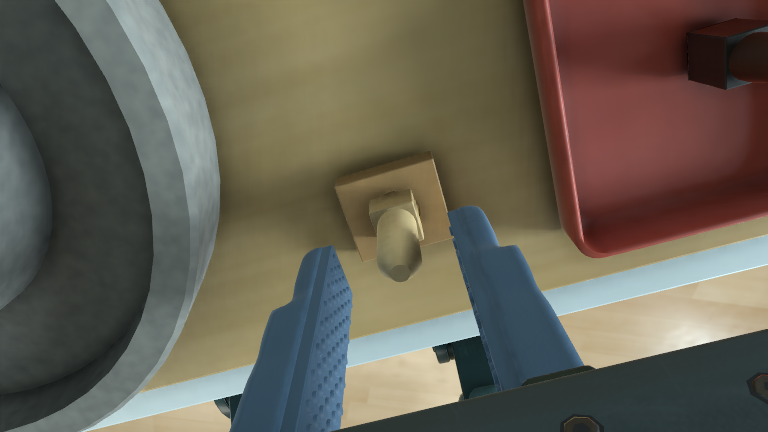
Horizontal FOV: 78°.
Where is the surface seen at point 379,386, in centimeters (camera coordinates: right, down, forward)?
(-1.2, 44.2, 124.3)

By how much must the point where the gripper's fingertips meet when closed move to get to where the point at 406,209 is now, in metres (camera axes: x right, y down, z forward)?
(0.003, -0.014, 0.015)

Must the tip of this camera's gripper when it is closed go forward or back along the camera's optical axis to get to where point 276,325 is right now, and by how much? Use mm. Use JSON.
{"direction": "back", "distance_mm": 36}

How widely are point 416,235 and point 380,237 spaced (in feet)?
0.038

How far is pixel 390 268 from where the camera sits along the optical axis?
0.463ft

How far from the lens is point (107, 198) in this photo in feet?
0.517

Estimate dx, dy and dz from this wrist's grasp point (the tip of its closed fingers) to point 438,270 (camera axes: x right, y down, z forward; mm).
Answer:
(19, 11, 50)

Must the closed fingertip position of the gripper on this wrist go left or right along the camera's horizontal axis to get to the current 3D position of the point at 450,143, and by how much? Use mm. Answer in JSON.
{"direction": "right", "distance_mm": 20}

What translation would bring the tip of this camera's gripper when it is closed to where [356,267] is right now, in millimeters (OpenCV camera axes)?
(-16, 9, 50)

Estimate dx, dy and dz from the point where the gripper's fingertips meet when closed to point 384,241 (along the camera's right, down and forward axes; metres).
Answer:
(-0.004, -0.004, -0.004)

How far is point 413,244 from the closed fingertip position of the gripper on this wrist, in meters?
0.009

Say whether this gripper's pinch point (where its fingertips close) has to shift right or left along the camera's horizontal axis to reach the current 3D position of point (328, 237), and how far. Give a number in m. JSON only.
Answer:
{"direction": "left", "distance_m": 0.027}

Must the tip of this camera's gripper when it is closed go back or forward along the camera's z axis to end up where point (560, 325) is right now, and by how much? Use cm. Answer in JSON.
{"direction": "back", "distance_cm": 6.4}

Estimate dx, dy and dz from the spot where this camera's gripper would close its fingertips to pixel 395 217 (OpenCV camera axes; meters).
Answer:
(-0.001, -0.012, 0.008)

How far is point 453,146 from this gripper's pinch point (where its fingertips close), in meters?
0.052

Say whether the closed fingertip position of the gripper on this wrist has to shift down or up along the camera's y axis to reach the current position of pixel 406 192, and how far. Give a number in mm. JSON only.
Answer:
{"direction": "up", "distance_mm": 21}

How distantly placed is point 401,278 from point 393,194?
4.3 centimetres

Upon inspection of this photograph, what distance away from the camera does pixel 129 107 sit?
12.8 centimetres

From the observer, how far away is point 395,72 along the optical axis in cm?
16.9
